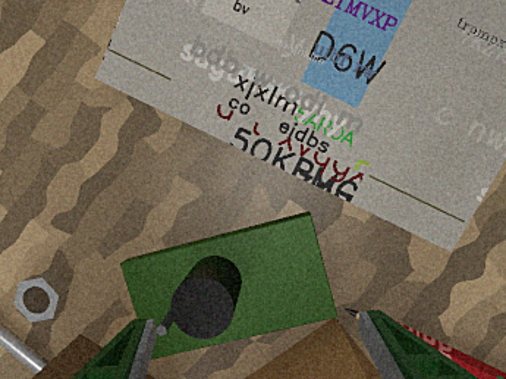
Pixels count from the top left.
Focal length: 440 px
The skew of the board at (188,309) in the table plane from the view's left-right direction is 15 deg.
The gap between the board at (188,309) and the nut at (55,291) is 32 mm.
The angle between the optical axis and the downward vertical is 6 deg.
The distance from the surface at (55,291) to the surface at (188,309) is 75 mm.
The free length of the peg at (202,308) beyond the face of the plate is 33 mm.
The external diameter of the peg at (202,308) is 23 mm.
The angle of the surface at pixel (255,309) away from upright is 90 deg.
